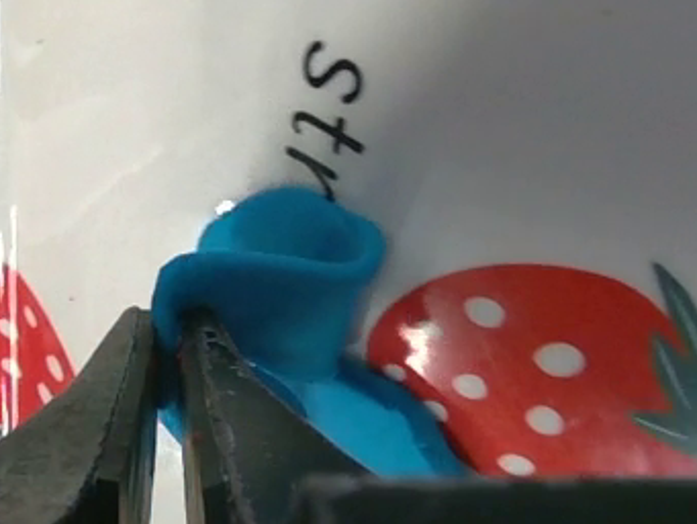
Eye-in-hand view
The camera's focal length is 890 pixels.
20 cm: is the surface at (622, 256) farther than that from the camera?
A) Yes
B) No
B) No

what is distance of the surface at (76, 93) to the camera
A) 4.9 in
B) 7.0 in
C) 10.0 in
B) 7.0 in

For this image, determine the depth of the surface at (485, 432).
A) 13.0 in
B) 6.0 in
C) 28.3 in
B) 6.0 in

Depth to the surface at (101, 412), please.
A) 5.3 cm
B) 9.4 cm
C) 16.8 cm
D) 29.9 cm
B) 9.4 cm

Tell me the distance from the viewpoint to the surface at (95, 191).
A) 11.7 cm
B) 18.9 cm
B) 18.9 cm

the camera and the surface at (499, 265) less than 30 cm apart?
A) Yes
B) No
A) Yes

